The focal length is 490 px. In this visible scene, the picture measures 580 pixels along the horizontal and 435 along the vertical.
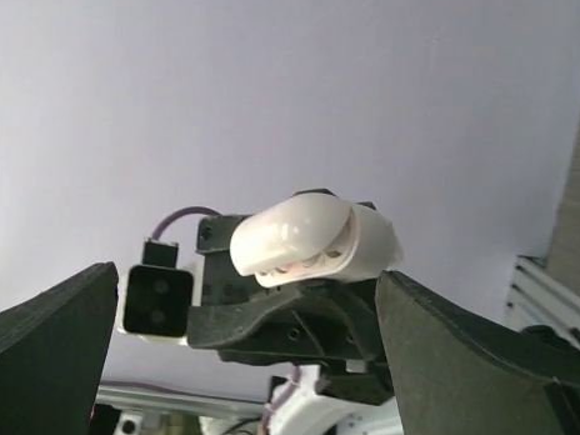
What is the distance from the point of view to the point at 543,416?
0.068 metres

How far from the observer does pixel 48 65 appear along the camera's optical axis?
0.687 m

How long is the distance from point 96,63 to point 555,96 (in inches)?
25.26

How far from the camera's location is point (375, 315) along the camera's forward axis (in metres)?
0.200

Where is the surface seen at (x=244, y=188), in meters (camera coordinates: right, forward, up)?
(-0.069, 0.726, 0.043)

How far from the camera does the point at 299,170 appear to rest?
72.0cm

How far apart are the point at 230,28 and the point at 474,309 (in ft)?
1.807

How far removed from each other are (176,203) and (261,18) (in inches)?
11.44

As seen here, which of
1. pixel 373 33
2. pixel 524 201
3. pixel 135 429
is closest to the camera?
pixel 373 33

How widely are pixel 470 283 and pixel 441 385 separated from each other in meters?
0.700

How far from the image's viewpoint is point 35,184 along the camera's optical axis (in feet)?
2.385

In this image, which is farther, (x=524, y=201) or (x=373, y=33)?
(x=524, y=201)

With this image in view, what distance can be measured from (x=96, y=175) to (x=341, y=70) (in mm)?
391

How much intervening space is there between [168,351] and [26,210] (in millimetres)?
320

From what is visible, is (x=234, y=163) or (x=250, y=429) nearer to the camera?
(x=234, y=163)

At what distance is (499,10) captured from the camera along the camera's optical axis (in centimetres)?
67.0

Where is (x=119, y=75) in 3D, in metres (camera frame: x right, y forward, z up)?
(-0.246, 0.690, 0.204)

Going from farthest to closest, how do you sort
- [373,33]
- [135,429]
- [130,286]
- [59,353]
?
1. [135,429]
2. [373,33]
3. [130,286]
4. [59,353]

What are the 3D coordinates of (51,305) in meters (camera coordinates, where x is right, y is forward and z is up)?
(-0.053, 0.105, -0.020)

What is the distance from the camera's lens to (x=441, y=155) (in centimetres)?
71.4

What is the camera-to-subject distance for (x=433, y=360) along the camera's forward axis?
108 millimetres

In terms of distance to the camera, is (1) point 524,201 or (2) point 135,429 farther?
(2) point 135,429

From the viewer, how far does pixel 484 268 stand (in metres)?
0.751
